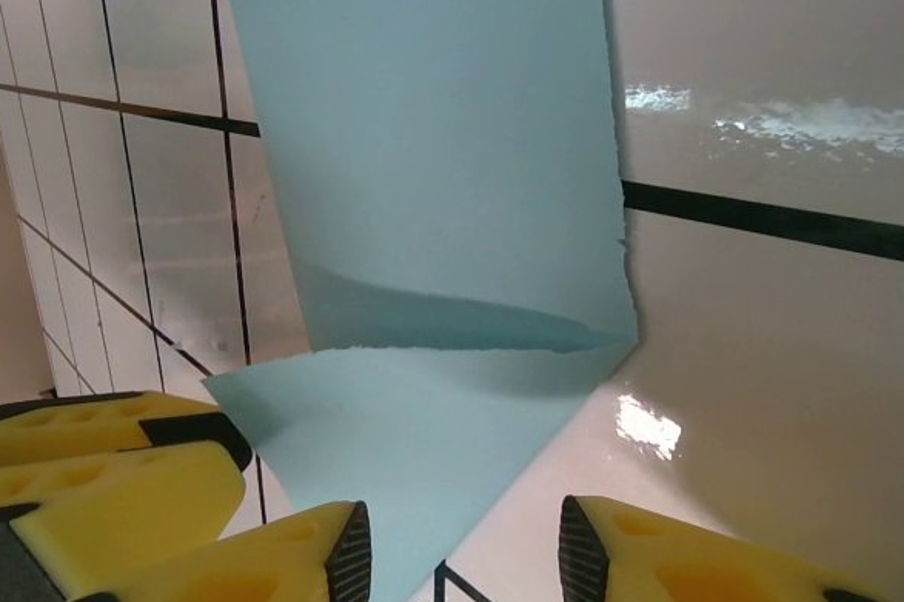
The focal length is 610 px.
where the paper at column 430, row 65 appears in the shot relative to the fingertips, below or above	above
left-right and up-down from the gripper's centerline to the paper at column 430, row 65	left by 6 millimeters, up by 62 millimeters
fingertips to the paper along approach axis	57 millimeters
